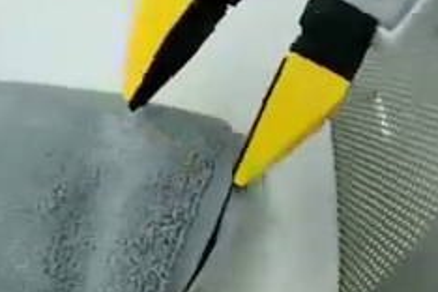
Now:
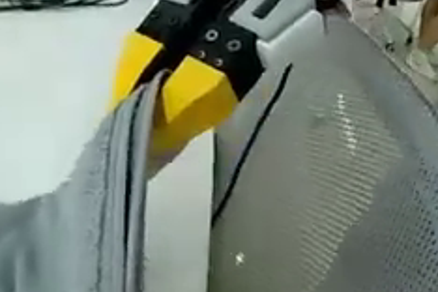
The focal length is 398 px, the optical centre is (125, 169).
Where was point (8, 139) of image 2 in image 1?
[43, 10]
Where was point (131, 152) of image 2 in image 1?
moved
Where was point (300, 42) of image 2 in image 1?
moved
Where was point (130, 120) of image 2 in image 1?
moved
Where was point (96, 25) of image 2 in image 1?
out of view
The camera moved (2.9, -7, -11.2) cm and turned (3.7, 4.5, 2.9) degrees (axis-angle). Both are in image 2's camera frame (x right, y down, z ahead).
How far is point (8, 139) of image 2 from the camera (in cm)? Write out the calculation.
In image 1: (43, 10)
Lens distortion: too large to triangulate
Depth by eye ≈ 40.2 cm
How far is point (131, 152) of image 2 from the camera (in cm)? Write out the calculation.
In image 1: it moved, so can't triangulate
Depth by eye ≈ 13.5 cm
